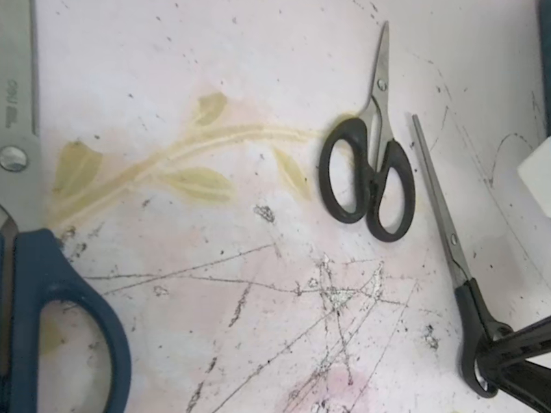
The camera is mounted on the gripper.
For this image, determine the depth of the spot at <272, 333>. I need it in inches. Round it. approximately 7 in
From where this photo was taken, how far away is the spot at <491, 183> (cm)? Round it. approximately 29 cm
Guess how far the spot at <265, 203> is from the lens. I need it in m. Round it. approximately 0.20 m
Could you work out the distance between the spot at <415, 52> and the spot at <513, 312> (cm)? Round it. approximately 16 cm
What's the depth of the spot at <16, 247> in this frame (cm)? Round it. approximately 15 cm
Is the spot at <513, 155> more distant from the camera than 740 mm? no
